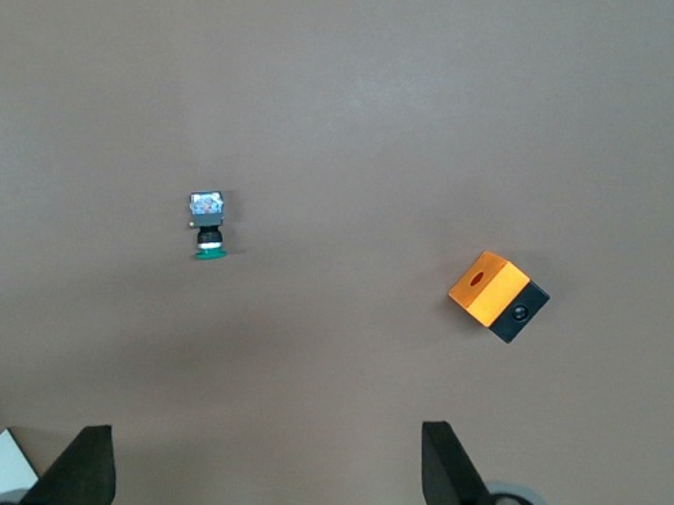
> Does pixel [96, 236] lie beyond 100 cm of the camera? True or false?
false
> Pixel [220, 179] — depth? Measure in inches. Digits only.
24.3
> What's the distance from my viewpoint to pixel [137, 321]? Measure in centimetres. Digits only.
63.9
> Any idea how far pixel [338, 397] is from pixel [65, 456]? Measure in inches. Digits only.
22.5
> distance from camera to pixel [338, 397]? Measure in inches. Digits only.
26.7
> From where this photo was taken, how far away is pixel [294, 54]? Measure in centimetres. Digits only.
59.9
